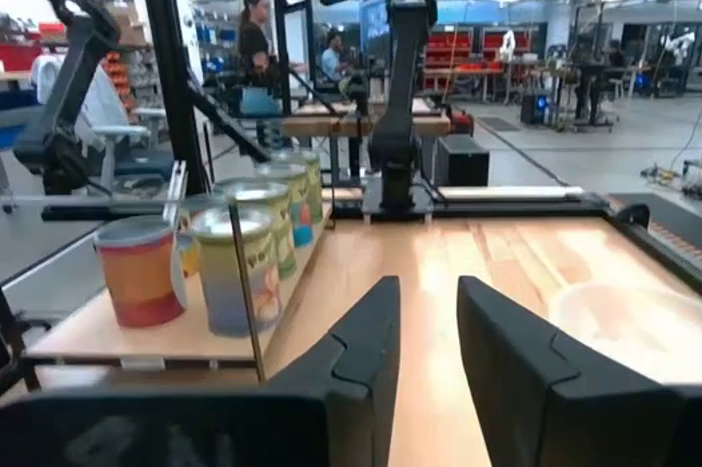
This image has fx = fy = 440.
The distance from the gripper fingertips to the can @ (135, 240) is what? Answer: The fingertips are 34.3 cm from the can @ (135, 240).
In a straight line, how far is the grey lid @ (248, 188) from the fingertips? Answer: 39.0 cm away.
